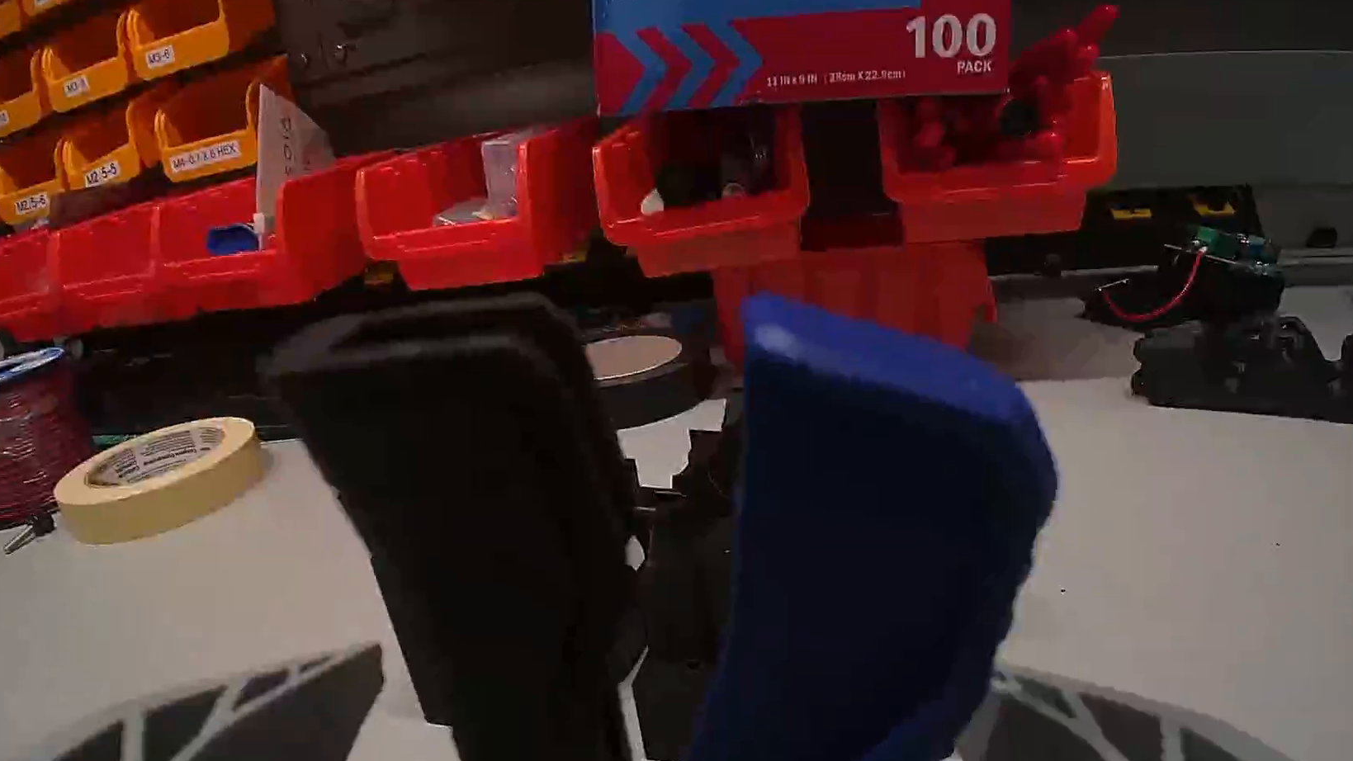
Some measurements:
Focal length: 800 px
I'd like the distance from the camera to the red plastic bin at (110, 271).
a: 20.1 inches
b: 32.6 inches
a
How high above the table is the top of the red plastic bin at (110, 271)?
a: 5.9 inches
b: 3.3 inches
a
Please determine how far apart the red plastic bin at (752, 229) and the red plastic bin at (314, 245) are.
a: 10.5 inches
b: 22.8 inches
a
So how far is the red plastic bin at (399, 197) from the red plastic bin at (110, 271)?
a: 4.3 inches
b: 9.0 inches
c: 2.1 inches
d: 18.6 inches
b
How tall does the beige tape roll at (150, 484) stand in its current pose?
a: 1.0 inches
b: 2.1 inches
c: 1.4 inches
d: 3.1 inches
a
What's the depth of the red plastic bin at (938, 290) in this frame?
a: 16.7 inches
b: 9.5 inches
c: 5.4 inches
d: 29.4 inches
a
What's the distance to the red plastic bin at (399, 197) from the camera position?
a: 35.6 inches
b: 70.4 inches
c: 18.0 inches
c
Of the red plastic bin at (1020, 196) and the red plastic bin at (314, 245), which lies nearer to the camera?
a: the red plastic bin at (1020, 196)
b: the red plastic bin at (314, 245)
a
